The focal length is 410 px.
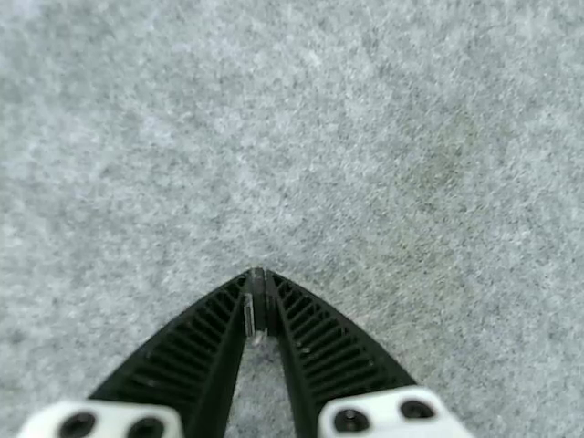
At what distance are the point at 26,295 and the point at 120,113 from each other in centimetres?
5.6

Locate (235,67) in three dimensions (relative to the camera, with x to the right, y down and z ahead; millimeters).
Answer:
(-13, -42, 119)

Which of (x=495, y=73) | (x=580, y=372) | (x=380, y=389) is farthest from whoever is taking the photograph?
(x=580, y=372)

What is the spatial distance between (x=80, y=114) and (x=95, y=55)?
0.016 m

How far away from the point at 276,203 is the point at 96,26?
68mm

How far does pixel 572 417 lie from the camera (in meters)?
0.173

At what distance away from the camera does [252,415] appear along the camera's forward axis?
131mm

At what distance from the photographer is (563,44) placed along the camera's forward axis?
14.5 cm

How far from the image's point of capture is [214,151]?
4.75 inches

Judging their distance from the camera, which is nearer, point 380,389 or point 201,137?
point 380,389

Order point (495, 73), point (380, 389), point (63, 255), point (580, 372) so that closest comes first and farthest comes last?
point (380, 389)
point (63, 255)
point (495, 73)
point (580, 372)

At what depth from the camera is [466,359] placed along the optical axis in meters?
0.156

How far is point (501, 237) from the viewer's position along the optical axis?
0.152 meters

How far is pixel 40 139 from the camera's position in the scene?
10.9 centimetres

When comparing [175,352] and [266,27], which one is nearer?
[175,352]

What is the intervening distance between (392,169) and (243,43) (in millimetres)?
61

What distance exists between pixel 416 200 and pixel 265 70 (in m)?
0.065

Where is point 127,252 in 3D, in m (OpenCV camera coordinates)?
(-0.044, 0.011, 0.118)

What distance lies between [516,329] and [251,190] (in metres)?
0.117

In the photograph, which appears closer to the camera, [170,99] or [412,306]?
[170,99]

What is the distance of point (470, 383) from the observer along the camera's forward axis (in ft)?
0.517

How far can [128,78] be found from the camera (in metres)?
0.112

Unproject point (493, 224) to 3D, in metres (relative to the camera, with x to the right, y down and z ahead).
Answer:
(0.076, 0.004, 0.150)
